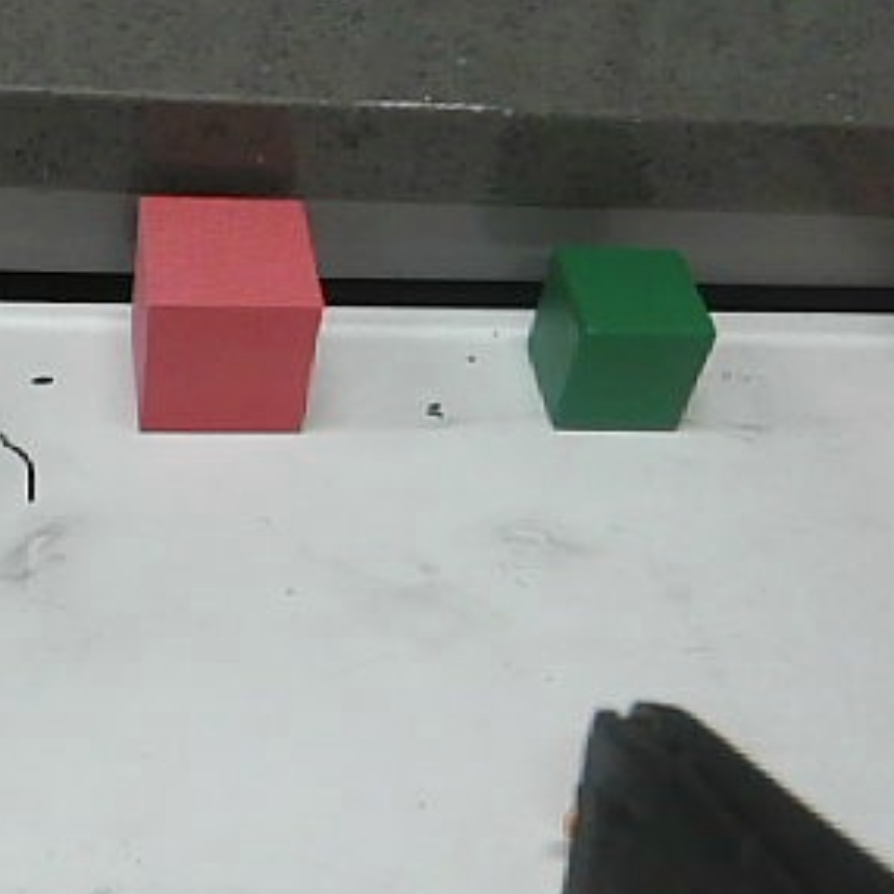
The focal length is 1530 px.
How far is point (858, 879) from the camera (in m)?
0.09
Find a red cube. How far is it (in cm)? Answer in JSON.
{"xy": [229, 295], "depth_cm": 51.0}
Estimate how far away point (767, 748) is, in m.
0.47
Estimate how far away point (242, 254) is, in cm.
52.7
